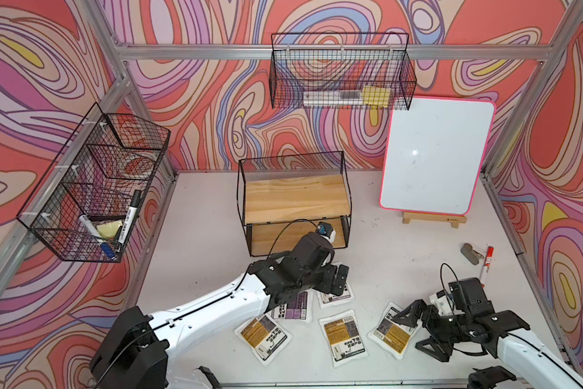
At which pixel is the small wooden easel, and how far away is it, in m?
(454, 220), 1.030 m
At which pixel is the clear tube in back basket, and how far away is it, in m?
(317, 97), 0.831 m
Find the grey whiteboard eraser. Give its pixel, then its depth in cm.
(467, 249), 100.1 cm
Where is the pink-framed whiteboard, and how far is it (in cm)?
(436, 149), 95.8 cm
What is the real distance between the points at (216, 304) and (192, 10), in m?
0.754
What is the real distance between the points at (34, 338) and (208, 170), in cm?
73.1
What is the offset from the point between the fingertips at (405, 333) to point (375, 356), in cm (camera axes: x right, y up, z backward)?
-7.2, -5.9, -0.8
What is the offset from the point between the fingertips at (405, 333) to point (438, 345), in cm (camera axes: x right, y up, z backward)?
5.1, 0.6, 8.5
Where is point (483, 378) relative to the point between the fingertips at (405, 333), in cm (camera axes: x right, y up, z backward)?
11.4, -3.0, 15.5
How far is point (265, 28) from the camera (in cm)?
89.4
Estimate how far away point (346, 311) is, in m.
0.891
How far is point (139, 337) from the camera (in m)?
0.418
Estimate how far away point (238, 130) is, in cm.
113.7
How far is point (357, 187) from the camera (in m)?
1.184
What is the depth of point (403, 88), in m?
0.920
